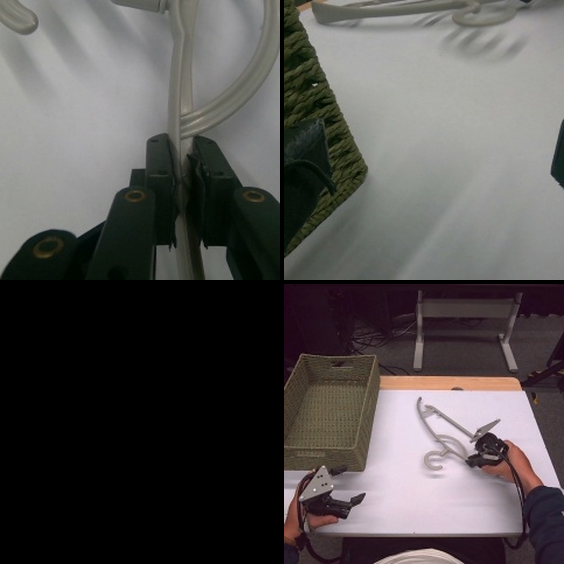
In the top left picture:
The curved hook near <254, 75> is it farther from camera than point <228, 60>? no
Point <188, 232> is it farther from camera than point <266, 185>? no
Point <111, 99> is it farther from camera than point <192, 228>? yes
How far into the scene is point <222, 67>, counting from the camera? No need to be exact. Around 12 centimetres.
